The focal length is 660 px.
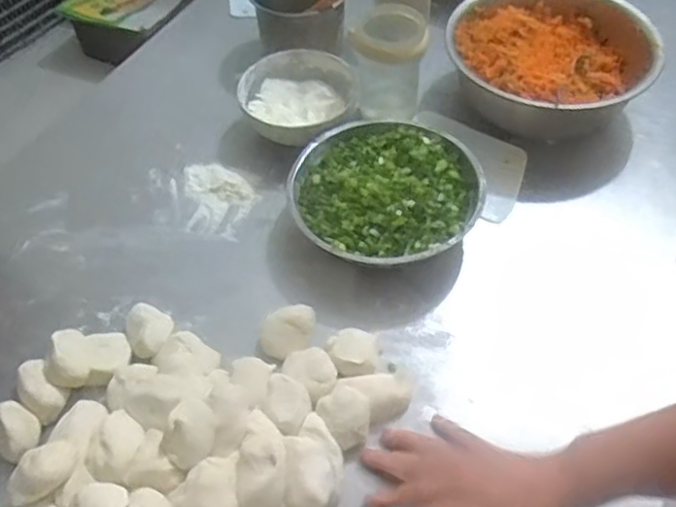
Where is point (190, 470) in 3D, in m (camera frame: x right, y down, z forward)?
(-0.118, 0.174, 0.529)

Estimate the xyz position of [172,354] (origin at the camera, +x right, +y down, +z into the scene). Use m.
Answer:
(-0.156, 0.094, 0.621)

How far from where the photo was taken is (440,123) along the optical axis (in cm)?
82.2

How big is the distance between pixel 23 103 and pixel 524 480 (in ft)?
7.373

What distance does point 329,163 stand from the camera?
73.7 centimetres

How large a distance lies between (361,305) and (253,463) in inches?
8.63

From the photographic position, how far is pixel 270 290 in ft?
2.269

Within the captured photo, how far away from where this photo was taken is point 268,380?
1.952ft

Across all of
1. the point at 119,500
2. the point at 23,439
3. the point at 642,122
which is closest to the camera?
the point at 119,500

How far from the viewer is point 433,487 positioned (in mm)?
514

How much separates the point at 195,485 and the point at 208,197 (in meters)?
0.359

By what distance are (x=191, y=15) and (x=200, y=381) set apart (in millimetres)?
634

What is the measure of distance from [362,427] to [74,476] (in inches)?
9.49

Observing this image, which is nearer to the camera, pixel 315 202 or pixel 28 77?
pixel 315 202

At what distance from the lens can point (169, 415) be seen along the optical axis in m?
0.550

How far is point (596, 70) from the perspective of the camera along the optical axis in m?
0.836

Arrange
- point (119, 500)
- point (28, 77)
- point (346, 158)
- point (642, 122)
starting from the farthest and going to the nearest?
point (28, 77)
point (642, 122)
point (346, 158)
point (119, 500)

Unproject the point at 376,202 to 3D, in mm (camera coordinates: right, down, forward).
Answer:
(40, -53, 688)

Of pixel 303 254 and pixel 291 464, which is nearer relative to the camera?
pixel 291 464

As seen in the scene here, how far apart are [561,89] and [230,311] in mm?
442

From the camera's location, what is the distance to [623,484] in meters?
0.445

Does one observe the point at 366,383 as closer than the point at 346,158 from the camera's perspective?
Yes

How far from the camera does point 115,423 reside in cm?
56.9
